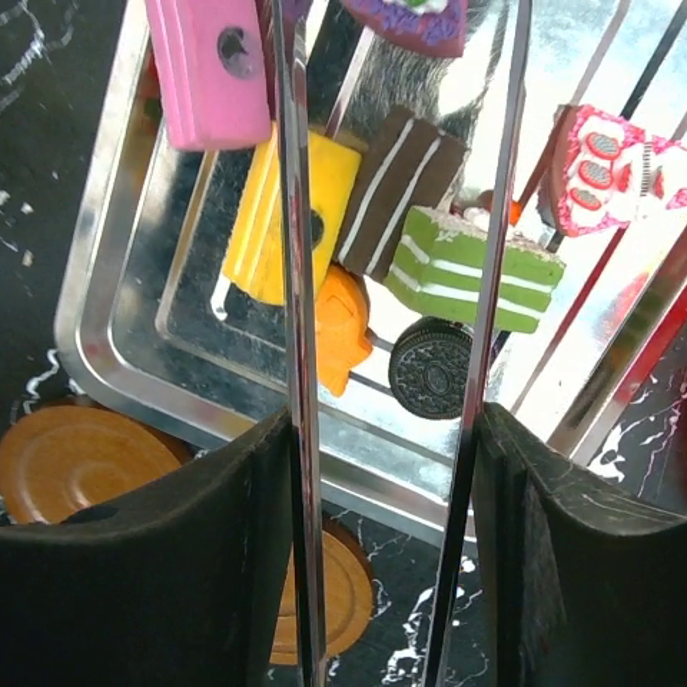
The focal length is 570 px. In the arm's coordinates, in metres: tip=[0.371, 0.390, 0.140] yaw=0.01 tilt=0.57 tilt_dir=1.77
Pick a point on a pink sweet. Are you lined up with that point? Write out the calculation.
Pink sweet: pixel (206, 42)
Going straight down, the gripper lands at: (424, 305)
Offset right in the picture ≈ -0.072 m
Offset up in the picture ≈ 0.102 m
Picture right, in the arm's axes = (cos(yaw), sin(yaw)) = (cos(0.01), sin(0.01)) = (1.000, 0.010)
Picture up, in the arm's axes = (-sin(yaw), cos(yaw)) = (-0.010, 1.000)
Move = offset right × picture right + offset up × picture up = -0.072 × (1.000, 0.010) + 0.102 × (-0.010, 1.000) = (-0.073, 0.101) m
Target = tip + move = (0.371, 0.390) + (-0.073, 0.101) = (0.298, 0.491) m
Distance to move = √((-0.073)² + 0.101²) = 0.125 m
Lined up (within 0.02 m)? 0.125 ≥ 0.02, so no
